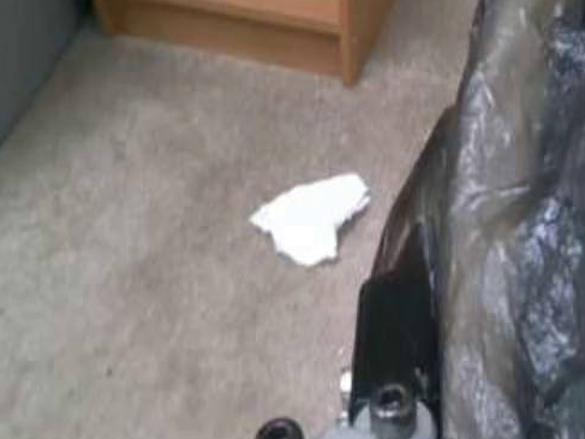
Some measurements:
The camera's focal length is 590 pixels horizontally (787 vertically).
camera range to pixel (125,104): 32.1 inches
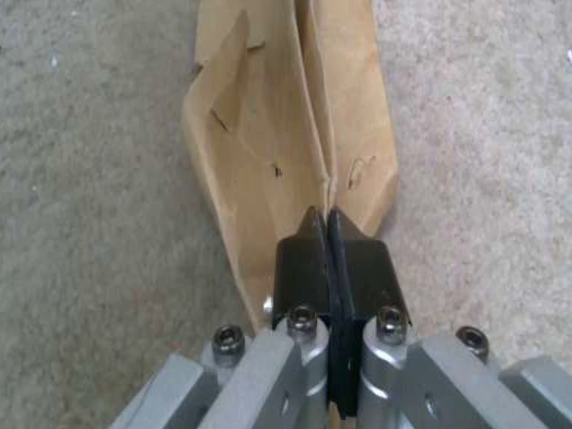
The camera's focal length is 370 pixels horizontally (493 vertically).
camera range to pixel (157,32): 7.7 inches
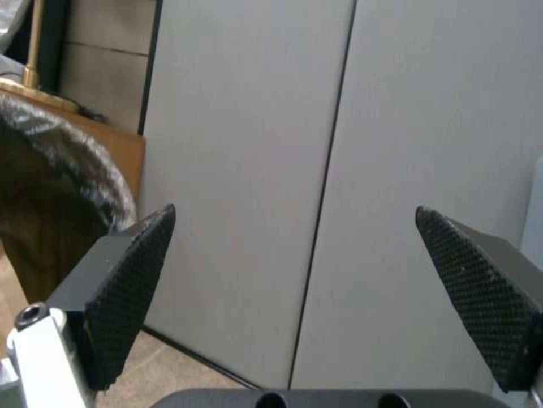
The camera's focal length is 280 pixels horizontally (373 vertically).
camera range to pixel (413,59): 21.4 inches
